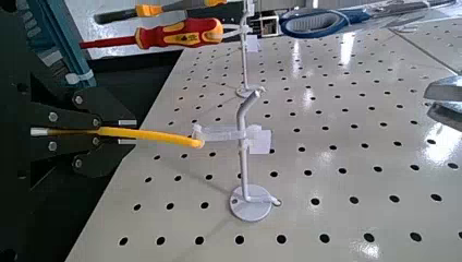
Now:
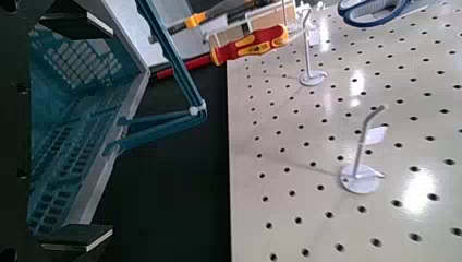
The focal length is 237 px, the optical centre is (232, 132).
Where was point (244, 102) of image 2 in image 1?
[172, 101]
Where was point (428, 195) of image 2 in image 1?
[320, 235]
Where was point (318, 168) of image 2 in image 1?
[213, 183]
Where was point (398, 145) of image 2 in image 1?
[307, 173]
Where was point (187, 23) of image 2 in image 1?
[138, 10]
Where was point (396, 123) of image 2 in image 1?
[313, 149]
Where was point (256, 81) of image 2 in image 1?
[194, 84]
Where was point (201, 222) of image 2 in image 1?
[56, 224]
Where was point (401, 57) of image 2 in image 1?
[340, 88]
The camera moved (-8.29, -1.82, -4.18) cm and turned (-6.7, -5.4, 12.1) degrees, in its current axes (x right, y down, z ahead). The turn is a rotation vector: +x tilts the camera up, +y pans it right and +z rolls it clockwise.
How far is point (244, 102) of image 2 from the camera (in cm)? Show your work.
In image 1: (172, 101)
Lens distortion: small
Corrected for the turn = (172, 101) rotated by (6.7, 5.4, -12.1) degrees = (186, 84)
Parallax in x = 186 - 244 = -58 px
Pixels from centre = 186 - 232 = -46 px
Depth = (focal length * move right - pixels from centre * move ahead) / parallax = (237 * (-8.29) - (-46) * (-4.18)) / (-58) = (-1964.73 - 192.28) / (-58) = -2157.01 / (-58) = 37.2 cm
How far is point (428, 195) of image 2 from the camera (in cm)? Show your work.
In image 1: (320, 235)
Lens distortion: small
Corrected for the turn = (320, 235) rotated by (6.7, 5.4, -12.1) degrees = (359, 185)
Parallax in x = 359 - 428 = -69 px
Pixels from centre = 359 - 232 = 127 px
Depth = (focal length * move right - pixels from centre * move ahead) / parallax = (237 * (-8.29) - 127 * (-4.18)) / (-69) = (-1964.73 - (-530.86)) / (-69) = -1433.87 / (-69) = 20.8 cm
